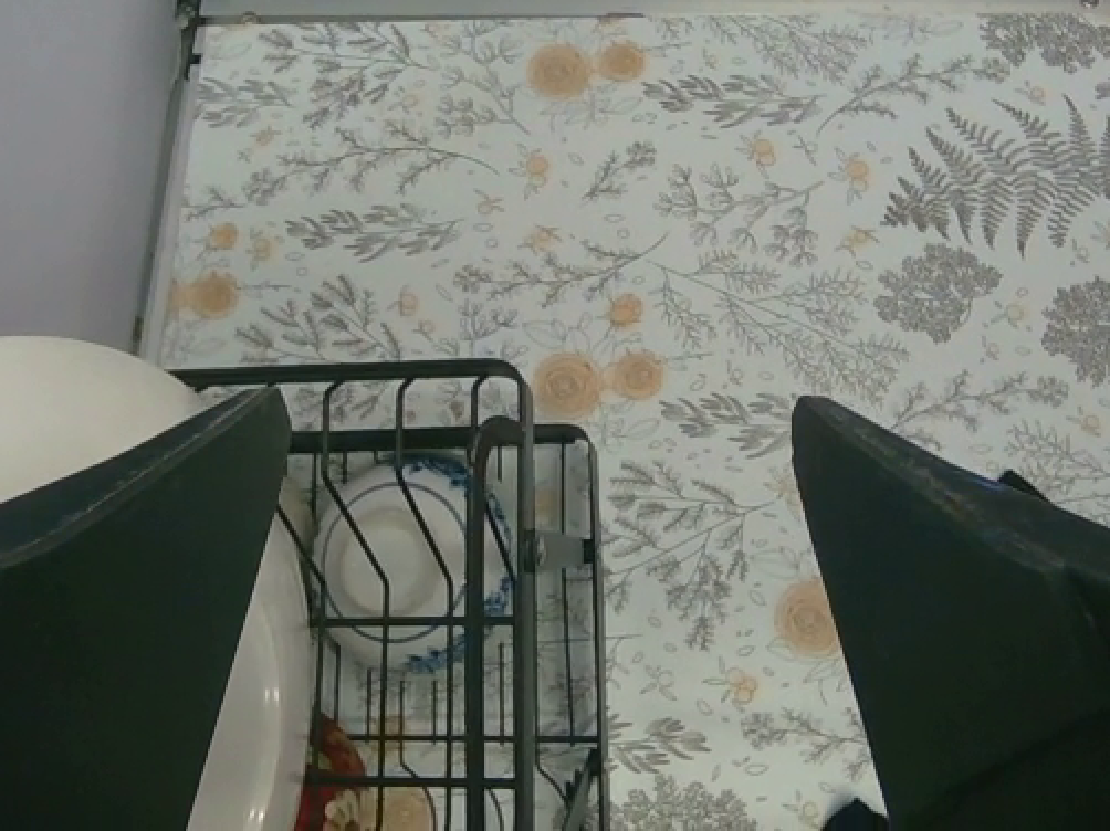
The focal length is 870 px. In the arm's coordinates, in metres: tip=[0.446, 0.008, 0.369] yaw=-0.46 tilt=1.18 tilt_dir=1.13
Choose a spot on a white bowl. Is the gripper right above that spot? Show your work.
White bowl: pixel (421, 593)
Spot straight below the gripper: (563, 528)
Offset right in the image ~ -0.066 m
Offset up in the image ~ -0.033 m
Image right, in the arm's axes = (cos(yaw), sin(yaw)) = (cos(-0.46), sin(-0.46)) = (0.896, -0.444)
Image up, in the arm's axes = (-sin(yaw), cos(yaw)) = (0.444, 0.896)
Move = offset right * image right + offset up * image up = -0.066 * (0.896, -0.444) + (-0.033) * (0.444, 0.896) = (-0.074, 0.000) m
Target = tip + move = (0.446, 0.008) + (-0.074, 0.000) = (0.372, 0.008) m
Length of the move = sqrt((-0.074)**2 + 0.000**2) = 0.074 m
Lined up (within 0.02 m)? 0.074 >= 0.02, so no
